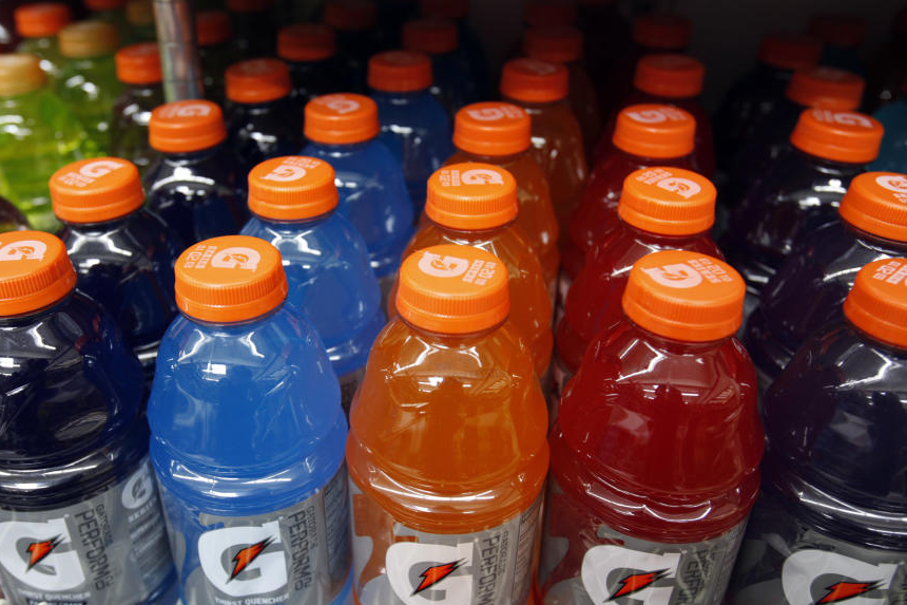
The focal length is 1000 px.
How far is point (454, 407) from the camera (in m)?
0.381
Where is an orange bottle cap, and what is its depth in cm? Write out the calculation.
Pixel: (684, 296)
Edges: (625, 286), (740, 305)
Apparent size = √((740 - 625)² + (305 - 286)²) = 117 px
True size ≈ 4.2 cm
Distance from the camera = focal length · true size / apparent size = 1000 · 4.2 / 117 = 35.9 cm
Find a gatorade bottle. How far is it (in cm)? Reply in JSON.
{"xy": [435, 468], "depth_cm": 38.9}
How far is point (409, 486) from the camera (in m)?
0.396
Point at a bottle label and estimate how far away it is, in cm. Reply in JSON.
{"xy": [83, 548], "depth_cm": 41.0}
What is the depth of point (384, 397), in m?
0.393
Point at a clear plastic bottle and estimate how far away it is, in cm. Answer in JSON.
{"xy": [252, 452], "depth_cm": 40.1}
